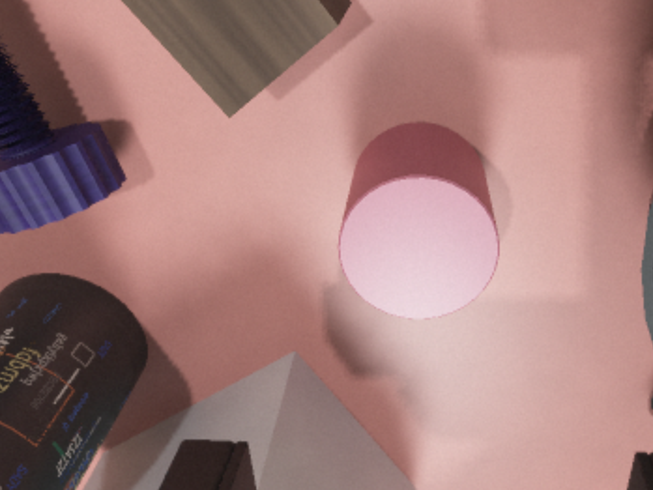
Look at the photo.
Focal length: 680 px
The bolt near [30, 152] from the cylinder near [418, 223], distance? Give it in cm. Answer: 10.4 cm
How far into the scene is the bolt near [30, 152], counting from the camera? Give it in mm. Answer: 195 mm
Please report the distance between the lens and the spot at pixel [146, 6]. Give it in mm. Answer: 164 mm
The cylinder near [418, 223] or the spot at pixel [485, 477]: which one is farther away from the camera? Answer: The spot at pixel [485, 477]
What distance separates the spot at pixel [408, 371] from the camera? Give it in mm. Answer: 244 mm
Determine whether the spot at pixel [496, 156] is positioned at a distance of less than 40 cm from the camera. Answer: Yes
